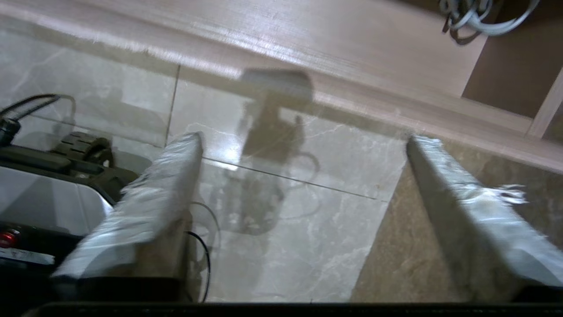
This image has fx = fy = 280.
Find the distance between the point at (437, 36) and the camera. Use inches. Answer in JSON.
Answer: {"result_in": 23}
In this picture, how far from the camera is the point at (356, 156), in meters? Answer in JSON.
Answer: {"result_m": 0.65}
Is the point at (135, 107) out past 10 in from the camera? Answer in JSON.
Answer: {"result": true}
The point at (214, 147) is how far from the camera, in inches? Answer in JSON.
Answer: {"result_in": 25}
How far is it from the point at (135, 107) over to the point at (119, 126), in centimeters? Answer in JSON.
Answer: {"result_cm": 6}
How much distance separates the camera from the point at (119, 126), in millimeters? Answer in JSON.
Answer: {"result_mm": 602}
